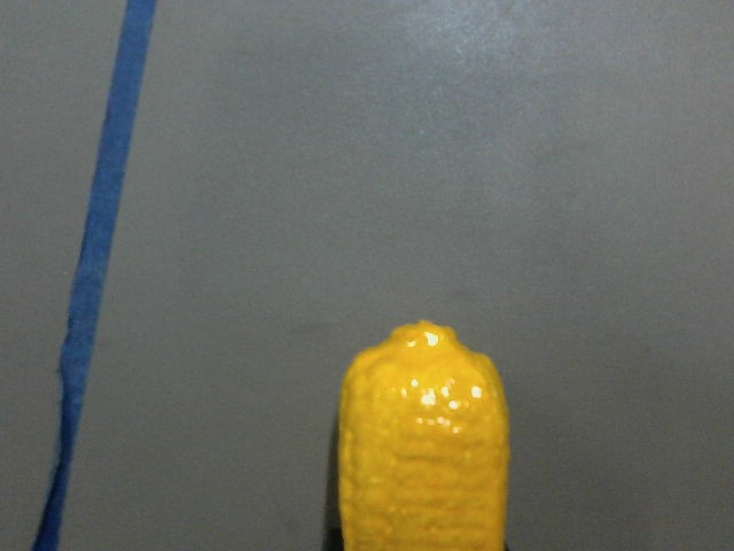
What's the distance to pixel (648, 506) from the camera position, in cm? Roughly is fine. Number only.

17

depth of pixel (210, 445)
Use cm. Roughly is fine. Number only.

17

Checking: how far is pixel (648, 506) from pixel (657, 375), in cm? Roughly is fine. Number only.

4

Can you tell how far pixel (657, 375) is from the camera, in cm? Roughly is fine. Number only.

17

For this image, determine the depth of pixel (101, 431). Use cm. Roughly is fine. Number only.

17

